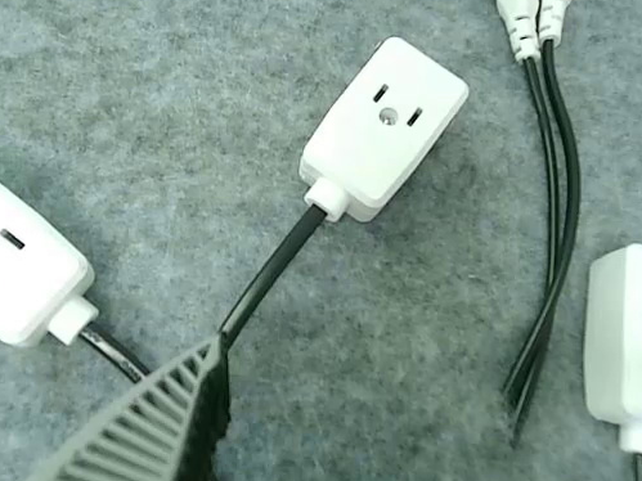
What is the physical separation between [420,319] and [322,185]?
0.040 metres

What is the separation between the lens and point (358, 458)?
0.131 meters

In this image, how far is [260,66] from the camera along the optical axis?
0.152 m

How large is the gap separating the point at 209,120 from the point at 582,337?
0.107 meters

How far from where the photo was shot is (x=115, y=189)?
0.137m

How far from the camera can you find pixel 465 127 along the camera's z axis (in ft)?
0.519

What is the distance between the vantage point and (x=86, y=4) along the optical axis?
147 millimetres

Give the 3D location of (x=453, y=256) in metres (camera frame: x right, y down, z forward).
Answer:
(0.033, 0.004, 0.148)

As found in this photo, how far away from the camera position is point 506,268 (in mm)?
150

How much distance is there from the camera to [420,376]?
5.46 inches

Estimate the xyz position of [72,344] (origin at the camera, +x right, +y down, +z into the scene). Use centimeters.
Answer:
(-5.4, 2.3, 12.5)

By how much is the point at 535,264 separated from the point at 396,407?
5.1cm

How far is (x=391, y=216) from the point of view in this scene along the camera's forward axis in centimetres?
14.7

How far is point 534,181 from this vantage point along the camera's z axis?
158 mm

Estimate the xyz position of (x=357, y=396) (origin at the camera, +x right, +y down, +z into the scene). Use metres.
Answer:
(0.008, 0.036, 0.134)

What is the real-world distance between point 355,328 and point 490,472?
0.044m

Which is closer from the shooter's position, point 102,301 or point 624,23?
point 102,301

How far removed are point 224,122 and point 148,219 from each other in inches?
1.23

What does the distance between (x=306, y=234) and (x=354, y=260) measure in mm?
15

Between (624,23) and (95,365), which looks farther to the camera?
(624,23)
